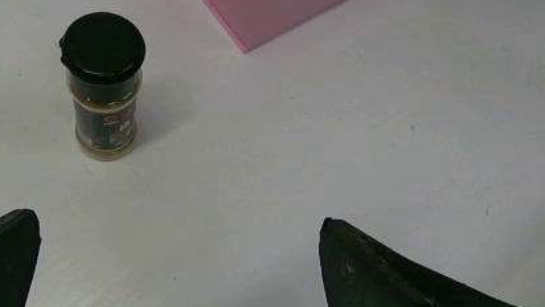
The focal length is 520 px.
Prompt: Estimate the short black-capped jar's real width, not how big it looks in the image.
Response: 3.6 centimeters

